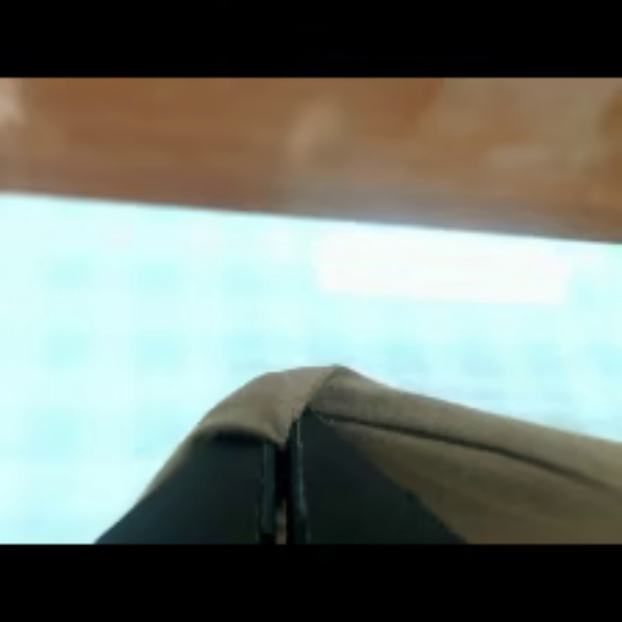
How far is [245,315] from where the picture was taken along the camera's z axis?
0.62 m

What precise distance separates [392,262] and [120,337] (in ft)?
0.96

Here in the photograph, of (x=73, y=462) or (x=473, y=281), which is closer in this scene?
(x=73, y=462)

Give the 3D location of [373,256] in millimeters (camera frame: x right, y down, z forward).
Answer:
(87, -68, 696)

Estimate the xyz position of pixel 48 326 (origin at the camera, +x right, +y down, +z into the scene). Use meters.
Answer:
(-0.203, 0.004, 0.560)

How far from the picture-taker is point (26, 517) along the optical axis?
0.48m

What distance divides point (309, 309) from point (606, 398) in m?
0.32

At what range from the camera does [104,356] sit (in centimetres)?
55.9

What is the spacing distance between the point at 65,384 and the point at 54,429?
3.9 centimetres

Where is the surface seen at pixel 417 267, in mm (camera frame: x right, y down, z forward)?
(135, -57, 704)

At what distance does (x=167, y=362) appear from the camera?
0.57 meters

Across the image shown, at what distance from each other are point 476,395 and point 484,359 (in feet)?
0.14

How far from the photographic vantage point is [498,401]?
642mm

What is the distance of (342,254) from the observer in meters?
0.69

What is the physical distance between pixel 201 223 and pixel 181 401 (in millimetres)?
194

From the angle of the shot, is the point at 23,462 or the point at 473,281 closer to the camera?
the point at 23,462

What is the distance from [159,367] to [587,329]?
459 millimetres

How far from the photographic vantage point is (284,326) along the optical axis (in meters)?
0.62

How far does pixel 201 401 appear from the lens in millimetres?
561

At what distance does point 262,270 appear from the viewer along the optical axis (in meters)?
0.65
